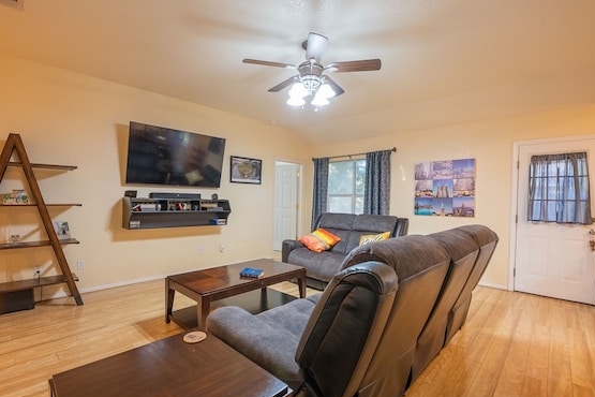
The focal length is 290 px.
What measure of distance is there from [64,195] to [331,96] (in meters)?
3.16

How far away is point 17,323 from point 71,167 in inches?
61.4

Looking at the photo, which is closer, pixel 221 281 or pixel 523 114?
pixel 221 281

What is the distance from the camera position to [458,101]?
3.94m

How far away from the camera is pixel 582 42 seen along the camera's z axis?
2.58m

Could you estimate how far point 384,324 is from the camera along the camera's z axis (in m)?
1.10

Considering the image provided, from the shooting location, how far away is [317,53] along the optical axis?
243 centimetres

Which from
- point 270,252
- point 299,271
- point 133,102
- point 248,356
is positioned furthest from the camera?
point 270,252

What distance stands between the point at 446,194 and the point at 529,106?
4.71 feet

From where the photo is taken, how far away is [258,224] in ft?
17.3

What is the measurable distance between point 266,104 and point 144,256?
2.74 metres

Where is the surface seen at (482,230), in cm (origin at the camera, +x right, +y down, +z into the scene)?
(128, 22, 206)

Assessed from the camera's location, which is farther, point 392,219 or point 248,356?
point 392,219

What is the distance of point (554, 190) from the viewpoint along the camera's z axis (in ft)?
11.8

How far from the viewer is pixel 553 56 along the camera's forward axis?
2.81 m

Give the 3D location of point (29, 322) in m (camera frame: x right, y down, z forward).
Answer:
(-2.44, 1.13, 2.59)

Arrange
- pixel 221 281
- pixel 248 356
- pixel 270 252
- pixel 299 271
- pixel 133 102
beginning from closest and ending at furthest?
pixel 248 356 < pixel 221 281 < pixel 299 271 < pixel 133 102 < pixel 270 252

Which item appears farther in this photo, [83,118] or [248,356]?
[83,118]

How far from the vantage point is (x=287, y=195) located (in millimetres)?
6420

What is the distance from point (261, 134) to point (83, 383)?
471 centimetres

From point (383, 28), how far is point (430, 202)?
2922mm

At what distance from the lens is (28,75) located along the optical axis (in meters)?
3.03

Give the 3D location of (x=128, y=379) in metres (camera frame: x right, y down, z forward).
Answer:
(-0.57, 0.60, 0.96)
